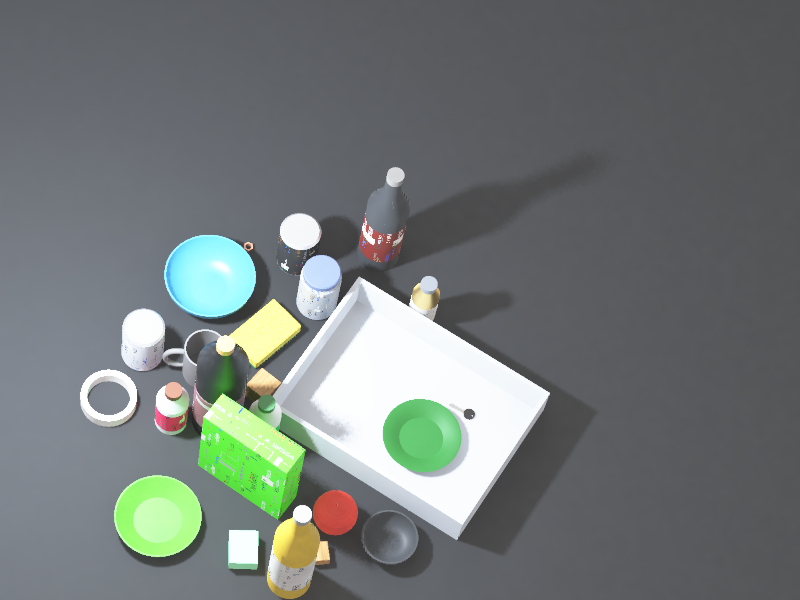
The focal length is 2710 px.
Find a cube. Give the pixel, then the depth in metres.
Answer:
(261, 385), 4.760 metres

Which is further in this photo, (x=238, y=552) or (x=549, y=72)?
(x=549, y=72)

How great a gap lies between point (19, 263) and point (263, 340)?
0.463 metres

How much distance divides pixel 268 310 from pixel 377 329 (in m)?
0.200

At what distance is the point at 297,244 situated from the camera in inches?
189.58

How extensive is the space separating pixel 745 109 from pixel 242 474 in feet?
4.133

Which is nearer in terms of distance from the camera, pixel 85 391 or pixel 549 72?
pixel 85 391

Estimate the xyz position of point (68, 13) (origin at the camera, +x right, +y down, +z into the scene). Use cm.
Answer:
(-62.3, -53.9, 509.9)

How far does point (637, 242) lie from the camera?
5019 millimetres

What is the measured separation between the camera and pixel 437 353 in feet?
15.981

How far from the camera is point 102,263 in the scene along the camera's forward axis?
487.9 cm

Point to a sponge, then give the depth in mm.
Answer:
[266,333], 4823 mm

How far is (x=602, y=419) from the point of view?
485.3 centimetres

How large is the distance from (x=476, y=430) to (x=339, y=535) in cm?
31.9

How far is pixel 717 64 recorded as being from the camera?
5209 mm

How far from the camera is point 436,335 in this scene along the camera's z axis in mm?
4832

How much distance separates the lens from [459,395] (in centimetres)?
483.9

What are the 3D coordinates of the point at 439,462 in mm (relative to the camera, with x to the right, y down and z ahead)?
(69, 285, 4764)
